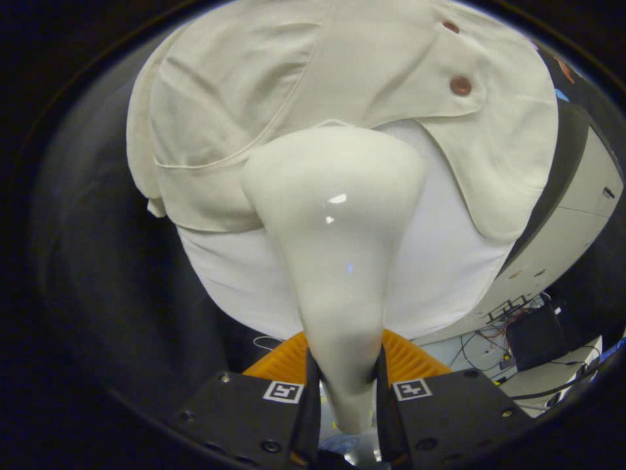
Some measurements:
Is distance camera to the white shirt at (443, 261) smaller than 20 cm? Yes
depth from camera for point (513, 280)
(in centimetres) Leave out the unit. 24.9
From the camera, how far is point (223, 281)? (in centimetres) Leave out the unit. 18.9
Kindly provide the distance between point (513, 280) and point (454, 220). (in centimetres) Leave out the unit. 29.2
Please determine how far apart point (299, 171) and the white shirt at (443, 261) are. (in centimetres) Leave out the unit. 14.6
